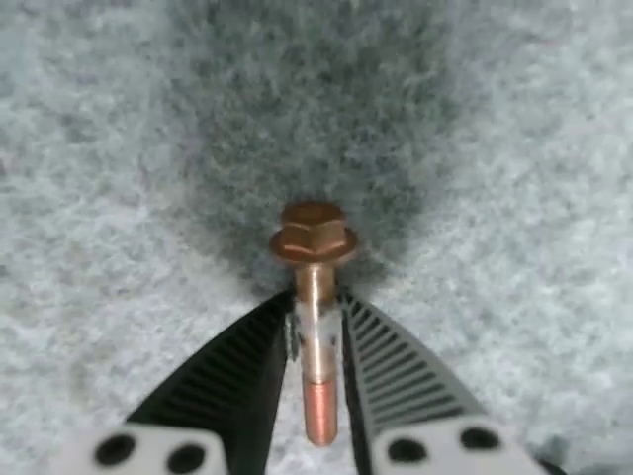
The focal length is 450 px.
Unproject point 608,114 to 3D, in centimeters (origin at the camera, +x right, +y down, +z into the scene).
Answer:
(6.7, -2.8, 10.2)

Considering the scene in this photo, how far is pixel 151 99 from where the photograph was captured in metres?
0.094

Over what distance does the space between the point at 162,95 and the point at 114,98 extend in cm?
1.0

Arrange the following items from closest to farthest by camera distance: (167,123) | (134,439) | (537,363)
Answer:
(134,439) < (167,123) < (537,363)

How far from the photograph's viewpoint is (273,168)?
100mm

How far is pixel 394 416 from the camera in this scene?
84mm

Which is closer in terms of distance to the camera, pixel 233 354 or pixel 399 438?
pixel 399 438

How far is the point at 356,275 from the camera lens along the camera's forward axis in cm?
11.1

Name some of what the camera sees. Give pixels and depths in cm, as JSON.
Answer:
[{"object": "copper bolt", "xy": [314, 297], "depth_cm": 10.6}]

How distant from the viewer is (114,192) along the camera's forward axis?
10.0 centimetres

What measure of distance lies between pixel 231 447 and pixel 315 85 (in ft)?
0.239

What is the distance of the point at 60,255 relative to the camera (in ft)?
0.339

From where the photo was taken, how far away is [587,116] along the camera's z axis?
0.102 metres

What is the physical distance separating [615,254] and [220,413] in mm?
104

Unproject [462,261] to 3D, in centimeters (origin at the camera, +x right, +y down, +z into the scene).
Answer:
(3.6, 0.6, 11.2)

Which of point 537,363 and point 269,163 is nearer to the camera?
point 269,163

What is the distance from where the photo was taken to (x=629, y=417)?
0.441 ft

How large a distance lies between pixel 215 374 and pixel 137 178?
4.6 cm
